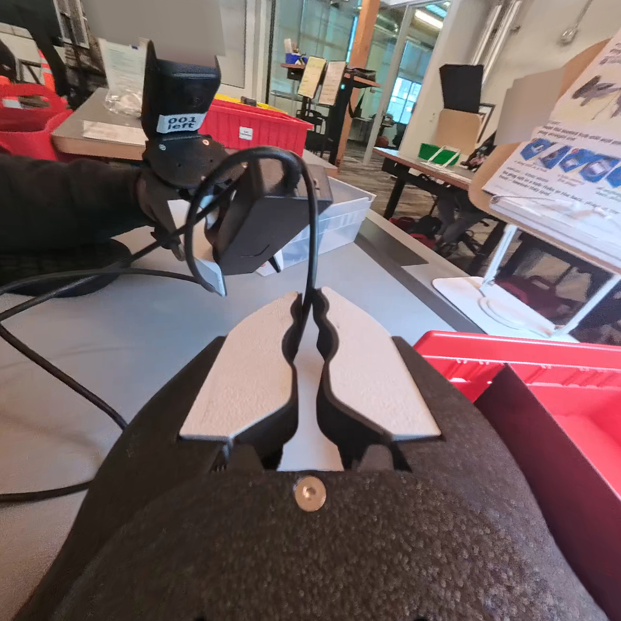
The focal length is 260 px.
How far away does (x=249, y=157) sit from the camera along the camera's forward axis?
4.81 inches

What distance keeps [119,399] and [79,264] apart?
0.665 ft

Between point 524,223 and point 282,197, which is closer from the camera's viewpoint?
point 282,197

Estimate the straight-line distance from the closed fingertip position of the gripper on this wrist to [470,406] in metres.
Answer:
0.092

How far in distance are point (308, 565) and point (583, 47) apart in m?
5.297

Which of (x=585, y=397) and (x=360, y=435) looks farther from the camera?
(x=585, y=397)

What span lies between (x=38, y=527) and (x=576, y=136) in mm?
660

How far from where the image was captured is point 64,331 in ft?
0.868

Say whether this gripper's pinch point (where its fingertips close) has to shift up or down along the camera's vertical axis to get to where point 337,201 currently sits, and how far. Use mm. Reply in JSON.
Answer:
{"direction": "up", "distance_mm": 234}

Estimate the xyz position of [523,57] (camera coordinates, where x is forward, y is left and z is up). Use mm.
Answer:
(3506, -2866, 3402)

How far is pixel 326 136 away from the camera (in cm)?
325.7

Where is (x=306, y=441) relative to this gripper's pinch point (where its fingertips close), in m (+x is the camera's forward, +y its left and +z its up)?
(0.083, 0.003, -0.122)

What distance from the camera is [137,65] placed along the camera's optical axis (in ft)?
3.550

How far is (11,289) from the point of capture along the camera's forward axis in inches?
10.27

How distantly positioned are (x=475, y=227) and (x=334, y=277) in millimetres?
3793

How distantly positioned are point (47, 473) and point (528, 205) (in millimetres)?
587

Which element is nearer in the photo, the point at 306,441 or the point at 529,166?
the point at 306,441

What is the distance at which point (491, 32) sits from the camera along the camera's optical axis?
3.718 metres

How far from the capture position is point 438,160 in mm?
2042

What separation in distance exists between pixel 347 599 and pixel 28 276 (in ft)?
1.347

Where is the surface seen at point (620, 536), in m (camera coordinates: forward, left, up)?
(0.155, -0.184, -0.134)

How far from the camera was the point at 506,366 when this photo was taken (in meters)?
0.233

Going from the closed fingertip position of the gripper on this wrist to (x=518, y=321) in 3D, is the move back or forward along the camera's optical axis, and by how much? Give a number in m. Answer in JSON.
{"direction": "forward", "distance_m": 0.292}

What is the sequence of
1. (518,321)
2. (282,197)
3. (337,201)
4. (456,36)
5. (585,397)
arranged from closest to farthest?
1. (282,197)
2. (585,397)
3. (518,321)
4. (337,201)
5. (456,36)

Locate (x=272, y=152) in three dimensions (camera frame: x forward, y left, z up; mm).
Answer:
(117, 17, 71)

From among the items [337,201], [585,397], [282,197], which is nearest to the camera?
[282,197]

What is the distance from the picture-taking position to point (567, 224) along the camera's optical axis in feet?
1.099
